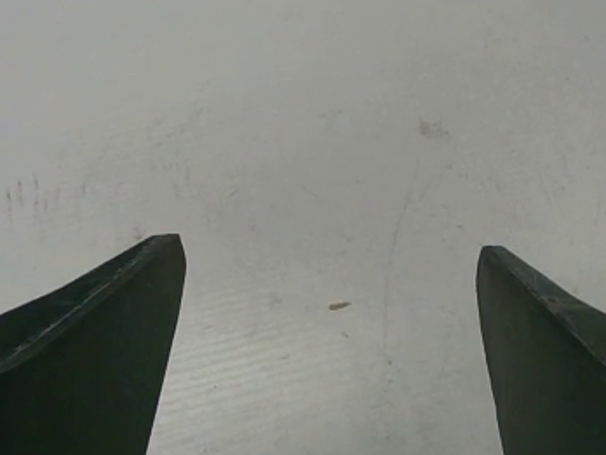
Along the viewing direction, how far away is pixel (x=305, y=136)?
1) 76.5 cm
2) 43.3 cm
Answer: 2
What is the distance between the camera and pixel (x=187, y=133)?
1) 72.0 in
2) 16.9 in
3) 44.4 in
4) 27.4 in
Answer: 2
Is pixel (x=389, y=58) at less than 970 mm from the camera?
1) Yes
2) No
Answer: 1
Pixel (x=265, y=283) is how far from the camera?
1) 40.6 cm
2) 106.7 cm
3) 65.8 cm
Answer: 1
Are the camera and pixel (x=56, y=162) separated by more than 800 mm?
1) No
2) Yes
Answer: 1
